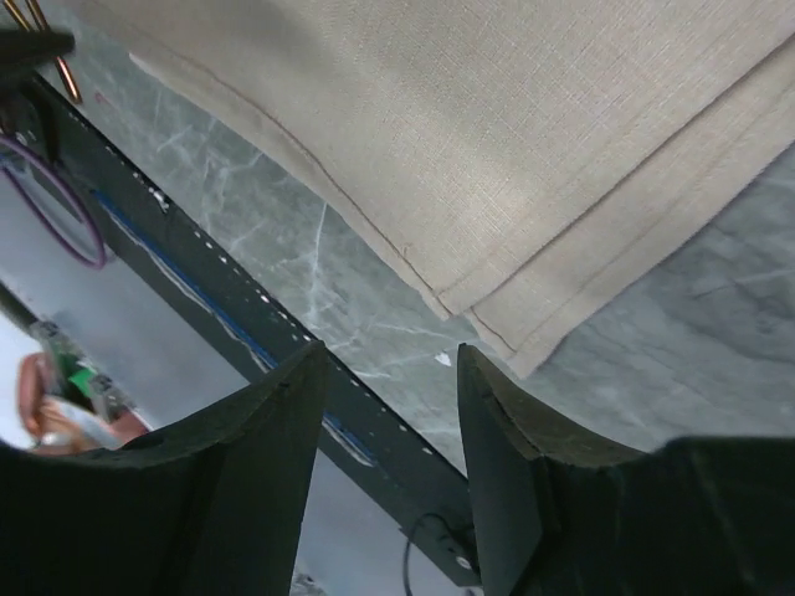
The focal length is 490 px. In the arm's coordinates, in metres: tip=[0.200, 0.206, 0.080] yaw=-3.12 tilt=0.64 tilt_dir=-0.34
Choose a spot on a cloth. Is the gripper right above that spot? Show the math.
Cloth: at (519, 152)
Going straight down, the gripper lands at: (492, 255)
Gap right in the picture: about 0.006 m
Gap up in the picture: about 0.044 m
Picture right, in the arm's axes = (cos(yaw), sin(yaw)) = (cos(-3.12), sin(-3.12)) = (-1.000, -0.022)
Picture up, in the arm's axes = (-sin(yaw), cos(yaw)) = (0.022, -1.000)
Move = gap right * picture right + gap up * picture up = 0.006 * (-1.000, -0.022) + 0.044 * (0.022, -1.000) = (-0.005, -0.044) m
Target = tip + move = (0.200, 0.206) + (-0.005, -0.044) = (0.195, 0.162) m
Distance to move = sqrt((-0.005)^2 + (-0.044)^2) = 0.044 m
Lined up (within 0.02 m)? 0.044 >= 0.02, so no
